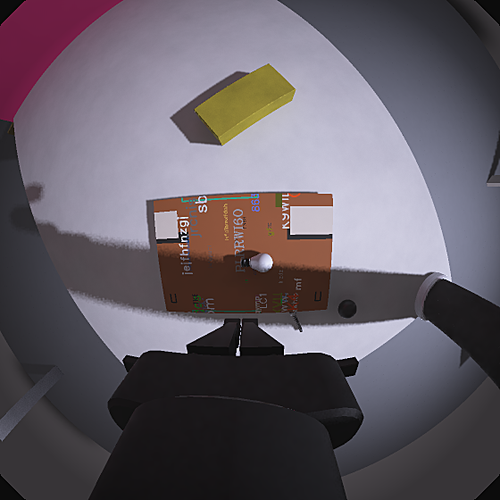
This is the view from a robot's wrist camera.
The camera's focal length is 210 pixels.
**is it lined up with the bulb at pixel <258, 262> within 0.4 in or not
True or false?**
False.

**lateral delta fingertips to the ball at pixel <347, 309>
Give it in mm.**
Just about 135 mm to the right.

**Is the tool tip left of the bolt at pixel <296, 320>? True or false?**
True.

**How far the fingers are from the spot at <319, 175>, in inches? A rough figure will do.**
That's about 8 in.

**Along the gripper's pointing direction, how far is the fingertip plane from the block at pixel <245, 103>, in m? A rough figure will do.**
Around 0.10 m forward.

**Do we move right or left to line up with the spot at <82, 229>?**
Easy: left.

